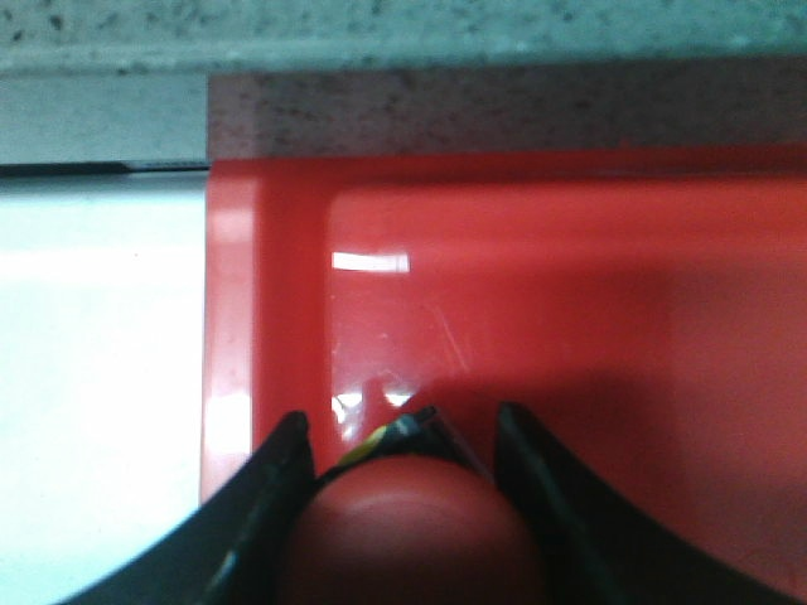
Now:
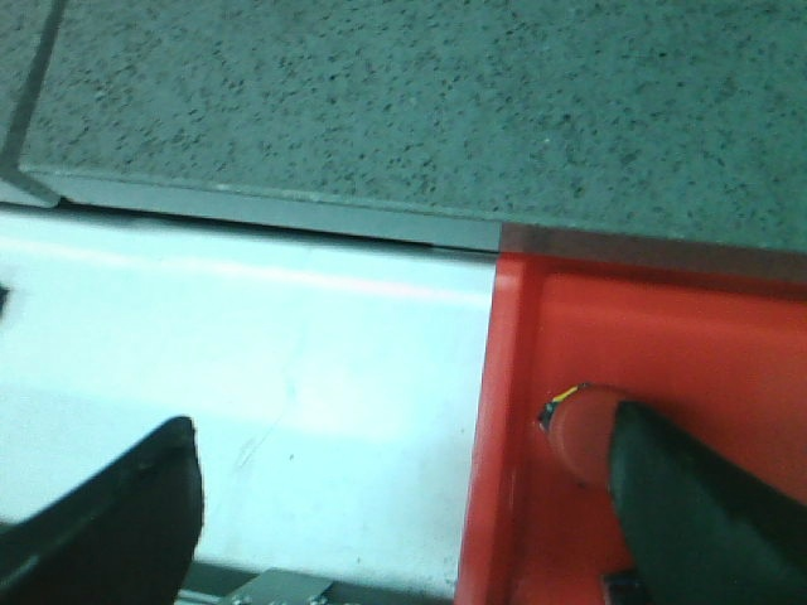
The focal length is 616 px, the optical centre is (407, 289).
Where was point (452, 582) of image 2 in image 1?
out of view
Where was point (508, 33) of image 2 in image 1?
out of view
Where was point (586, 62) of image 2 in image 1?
out of view
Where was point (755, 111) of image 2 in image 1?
out of view
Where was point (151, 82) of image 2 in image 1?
out of view
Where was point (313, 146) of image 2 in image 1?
out of view
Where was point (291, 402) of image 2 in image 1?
out of view
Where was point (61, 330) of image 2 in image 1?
out of view
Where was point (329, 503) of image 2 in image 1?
out of view
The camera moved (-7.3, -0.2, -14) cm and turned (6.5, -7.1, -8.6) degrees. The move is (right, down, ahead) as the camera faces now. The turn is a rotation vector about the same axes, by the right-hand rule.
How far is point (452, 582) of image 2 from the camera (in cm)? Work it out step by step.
In image 1: out of view, so can't triangulate
Depth: about 28.9 cm
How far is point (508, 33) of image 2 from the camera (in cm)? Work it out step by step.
In image 1: out of view, so can't triangulate
Depth: about 25.1 cm
